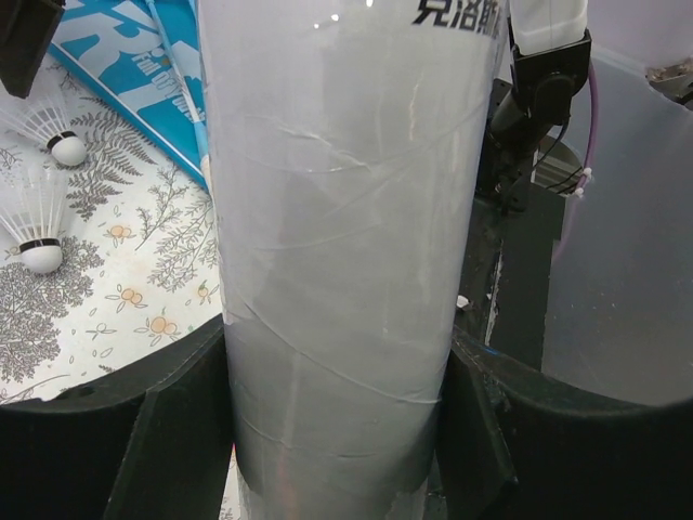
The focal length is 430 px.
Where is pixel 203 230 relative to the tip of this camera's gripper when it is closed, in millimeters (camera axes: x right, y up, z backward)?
(-119, 48, -229)

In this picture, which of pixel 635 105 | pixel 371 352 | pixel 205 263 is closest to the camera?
pixel 371 352

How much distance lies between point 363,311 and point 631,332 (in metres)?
0.451

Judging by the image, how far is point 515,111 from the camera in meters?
0.447

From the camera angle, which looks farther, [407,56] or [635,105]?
[635,105]

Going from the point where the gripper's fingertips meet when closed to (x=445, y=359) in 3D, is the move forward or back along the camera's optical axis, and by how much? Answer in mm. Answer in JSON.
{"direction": "back", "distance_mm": 45}

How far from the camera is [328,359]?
88 mm

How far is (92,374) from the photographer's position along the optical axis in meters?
0.309

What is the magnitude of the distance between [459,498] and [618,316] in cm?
41.7

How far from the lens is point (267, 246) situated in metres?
0.084

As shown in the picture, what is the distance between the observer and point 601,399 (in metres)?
0.074

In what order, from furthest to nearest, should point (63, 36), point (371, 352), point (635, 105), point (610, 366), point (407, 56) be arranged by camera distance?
point (635, 105), point (63, 36), point (610, 366), point (371, 352), point (407, 56)

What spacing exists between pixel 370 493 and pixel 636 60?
796 mm

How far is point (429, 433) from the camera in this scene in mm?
108

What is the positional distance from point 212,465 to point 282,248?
64mm

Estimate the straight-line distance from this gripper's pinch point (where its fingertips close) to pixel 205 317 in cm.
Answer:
22.3

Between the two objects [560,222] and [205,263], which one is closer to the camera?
[205,263]

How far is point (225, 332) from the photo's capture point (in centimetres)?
10.7

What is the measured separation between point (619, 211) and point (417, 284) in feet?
1.724

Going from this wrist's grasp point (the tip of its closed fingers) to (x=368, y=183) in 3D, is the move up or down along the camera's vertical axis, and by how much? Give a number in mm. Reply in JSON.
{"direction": "up", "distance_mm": 32}

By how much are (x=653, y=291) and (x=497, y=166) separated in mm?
215

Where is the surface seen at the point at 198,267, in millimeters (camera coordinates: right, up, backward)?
(-119, -3, -362)

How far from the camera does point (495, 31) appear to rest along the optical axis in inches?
3.03

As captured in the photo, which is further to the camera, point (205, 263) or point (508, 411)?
point (205, 263)

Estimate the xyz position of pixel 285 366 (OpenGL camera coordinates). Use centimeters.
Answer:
(-1.1, -2.2, -9.2)

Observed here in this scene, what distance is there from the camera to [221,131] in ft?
0.271

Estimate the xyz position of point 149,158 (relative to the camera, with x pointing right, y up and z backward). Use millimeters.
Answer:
(-179, 100, -401)
